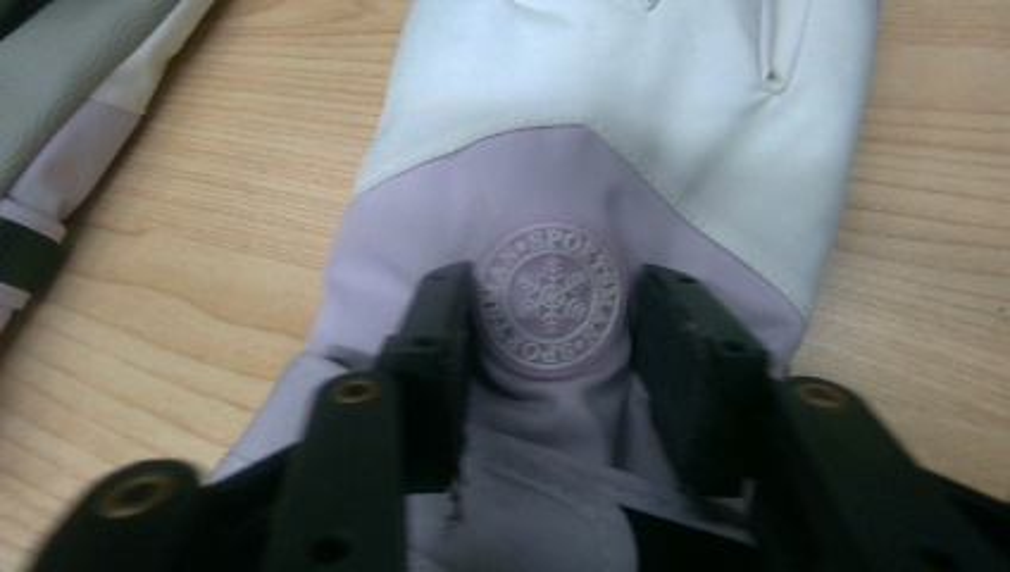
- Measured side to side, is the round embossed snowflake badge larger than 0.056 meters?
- No.
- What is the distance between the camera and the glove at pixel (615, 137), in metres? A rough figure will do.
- About 0.09 meters.
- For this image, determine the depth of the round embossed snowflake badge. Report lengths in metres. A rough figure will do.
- About 0.09 meters.
